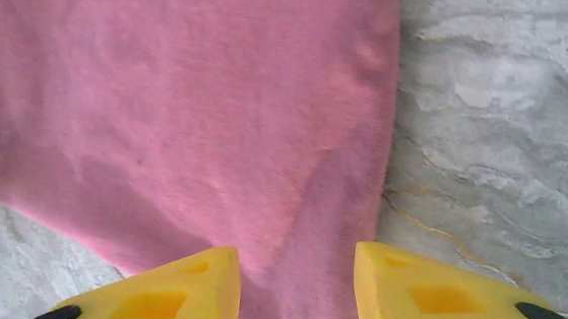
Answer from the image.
hand lateral shift for the maroon t-shirt seen at (190, 62): left: 41 millimetres
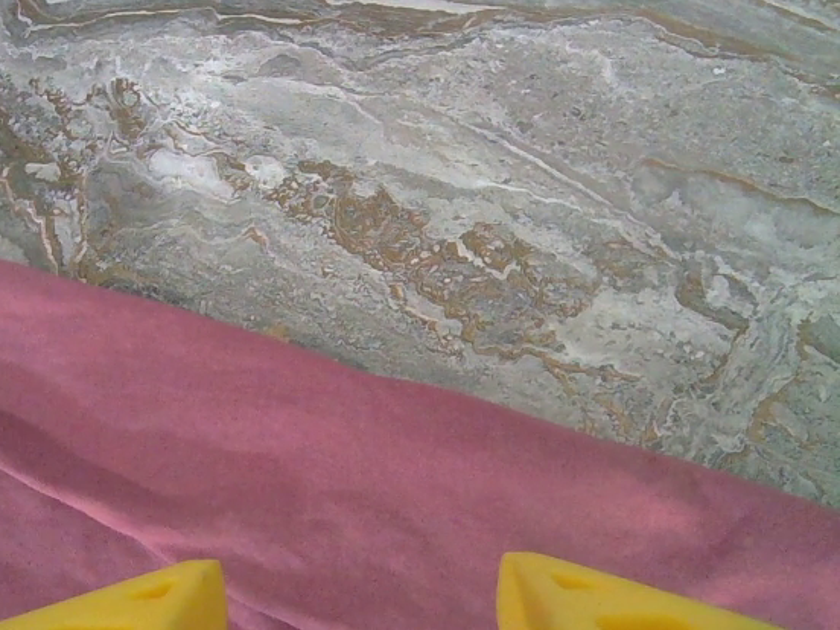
hand lateral shift for the maroon t-shirt seen at (369, 466): right: 4 millimetres
